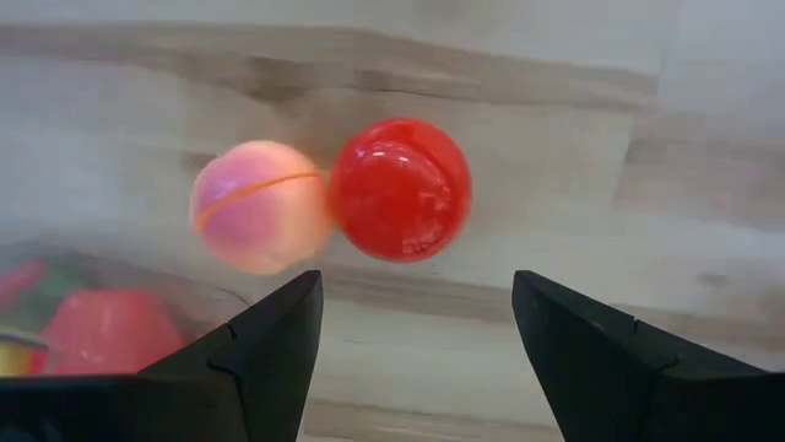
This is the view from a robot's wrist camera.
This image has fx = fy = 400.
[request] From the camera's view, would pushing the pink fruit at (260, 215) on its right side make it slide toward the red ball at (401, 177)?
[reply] No
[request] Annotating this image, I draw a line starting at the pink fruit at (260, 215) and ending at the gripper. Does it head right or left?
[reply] Right
